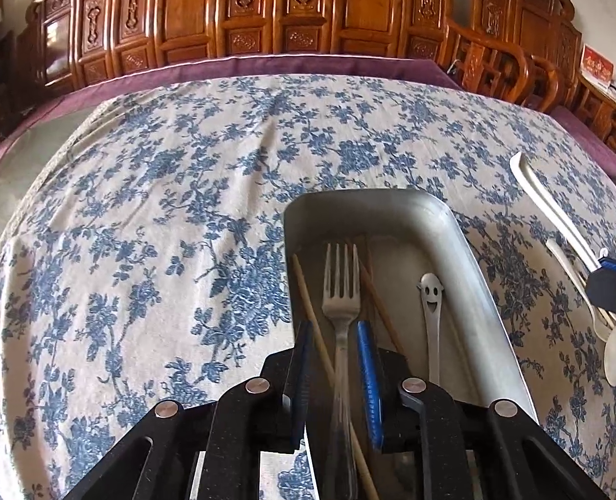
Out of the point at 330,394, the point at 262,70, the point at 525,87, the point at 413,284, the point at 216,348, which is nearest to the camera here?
the point at 330,394

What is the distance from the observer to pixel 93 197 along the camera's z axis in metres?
0.286

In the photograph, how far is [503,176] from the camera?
1.068 feet

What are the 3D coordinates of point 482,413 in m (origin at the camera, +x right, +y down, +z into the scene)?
(0.047, 0.045, 0.063)

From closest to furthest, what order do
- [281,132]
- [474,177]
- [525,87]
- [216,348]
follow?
[216,348] → [474,177] → [281,132] → [525,87]

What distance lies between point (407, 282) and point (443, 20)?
121.7 cm

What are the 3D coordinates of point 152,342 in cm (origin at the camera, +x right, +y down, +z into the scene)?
(-11.4, 6.6, 19.0)

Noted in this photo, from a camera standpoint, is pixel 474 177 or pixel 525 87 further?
pixel 525 87

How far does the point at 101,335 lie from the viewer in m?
0.190

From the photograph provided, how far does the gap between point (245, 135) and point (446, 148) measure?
0.264m

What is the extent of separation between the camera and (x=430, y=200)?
20.9cm

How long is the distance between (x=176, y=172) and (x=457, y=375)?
333mm

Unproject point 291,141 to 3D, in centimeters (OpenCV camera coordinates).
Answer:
(-2.2, -13.1, 34.6)

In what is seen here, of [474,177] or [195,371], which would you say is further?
[474,177]

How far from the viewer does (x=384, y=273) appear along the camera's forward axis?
228 mm

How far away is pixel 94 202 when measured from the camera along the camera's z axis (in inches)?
11.06

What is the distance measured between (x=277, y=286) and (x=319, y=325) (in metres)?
0.045

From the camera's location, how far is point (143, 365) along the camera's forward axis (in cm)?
17.9

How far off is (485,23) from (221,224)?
4.479ft

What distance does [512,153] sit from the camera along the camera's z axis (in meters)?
0.369

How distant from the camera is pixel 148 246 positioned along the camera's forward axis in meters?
0.244

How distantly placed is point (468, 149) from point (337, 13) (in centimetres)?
90.7

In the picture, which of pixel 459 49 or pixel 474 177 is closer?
pixel 474 177
